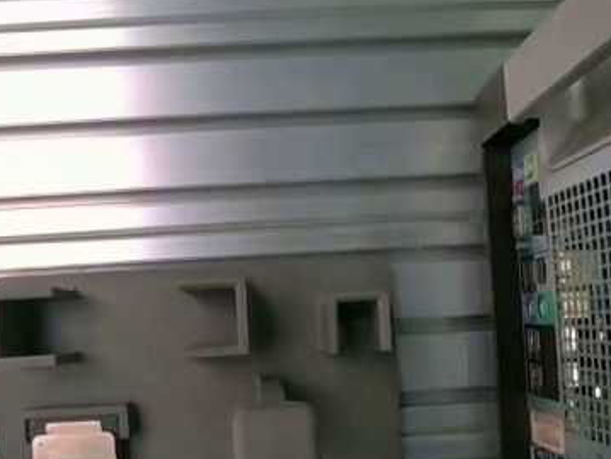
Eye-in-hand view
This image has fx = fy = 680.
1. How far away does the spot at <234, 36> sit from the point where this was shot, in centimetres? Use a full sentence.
The distance from the camera to the spot at <234, 36> is 38.9cm.
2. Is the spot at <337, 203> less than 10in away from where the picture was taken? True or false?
False.
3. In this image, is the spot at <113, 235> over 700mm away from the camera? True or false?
False.
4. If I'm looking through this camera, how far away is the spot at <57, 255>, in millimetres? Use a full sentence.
The spot at <57, 255> appears at a camera distance of 367mm.
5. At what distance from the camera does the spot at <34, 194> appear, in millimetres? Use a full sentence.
From the lens, the spot at <34, 194> is about 370mm away.
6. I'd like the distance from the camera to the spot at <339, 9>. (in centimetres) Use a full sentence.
Seen from the camera, the spot at <339, 9> lies at a depth of 39.5cm.
